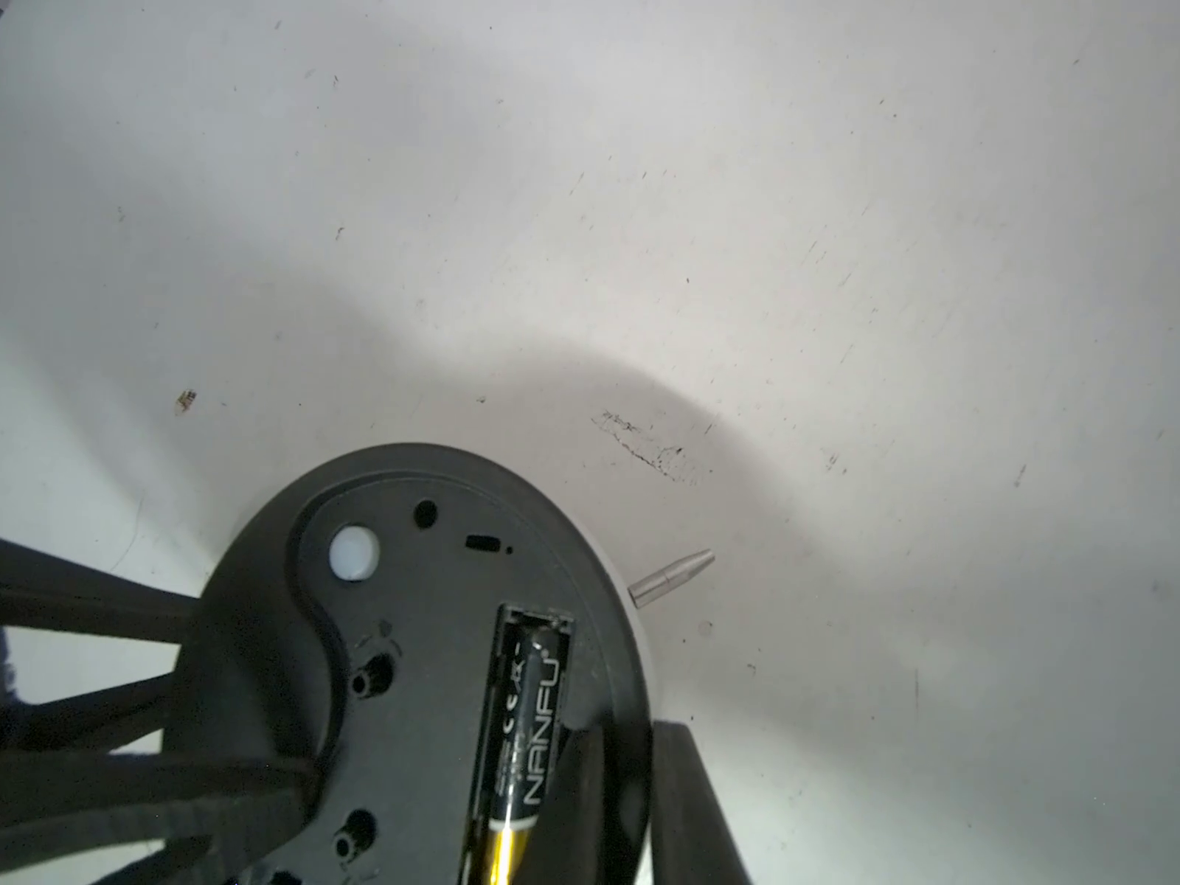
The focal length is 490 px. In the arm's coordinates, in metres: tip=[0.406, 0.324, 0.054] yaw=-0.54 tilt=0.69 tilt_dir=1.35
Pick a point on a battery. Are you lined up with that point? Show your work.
Battery: at (518, 748)
Spot straight below the gripper: (580, 736)
Error right in the picture ≈ -0.011 m
Error up in the picture ≈ -0.002 m
Picture right, in the arm's axes = (cos(yaw), sin(yaw)) = (cos(-0.54), sin(-0.54)) = (0.858, -0.514)
Picture up, in the arm's axes = (-sin(yaw), cos(yaw)) = (0.514, 0.858)
Move = error right × picture right + error up × picture up = -0.011 × (0.858, -0.514) + (-0.002) × (0.514, 0.858) = (-0.010, 0.004) m
Target = tip + move = (0.406, 0.324) + (-0.010, 0.004) = (0.396, 0.328) m
Length of the move = √((-0.010)² + 0.004²) = 0.011 m
Lined up (within 0.02 m)? 0.011 < 0.02, so yes
